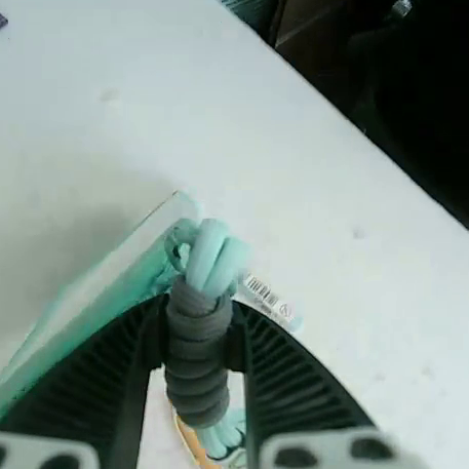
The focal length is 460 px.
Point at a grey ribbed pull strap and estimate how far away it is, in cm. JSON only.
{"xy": [199, 319], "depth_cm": 12.2}
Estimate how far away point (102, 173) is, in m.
0.408
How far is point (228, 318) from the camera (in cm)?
12.4
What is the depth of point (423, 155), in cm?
71.5
